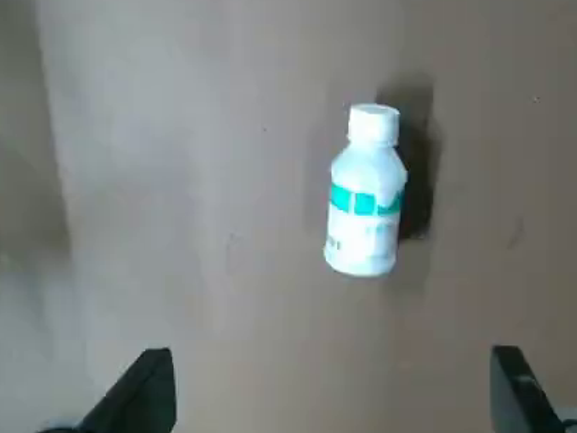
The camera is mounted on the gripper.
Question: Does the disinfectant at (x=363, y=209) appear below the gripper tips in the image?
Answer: no

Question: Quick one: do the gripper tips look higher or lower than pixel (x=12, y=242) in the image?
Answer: lower

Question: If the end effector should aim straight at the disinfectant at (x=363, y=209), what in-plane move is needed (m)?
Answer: 0.006 m right / 0.008 m up

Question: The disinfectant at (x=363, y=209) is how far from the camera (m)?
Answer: 0.320 m

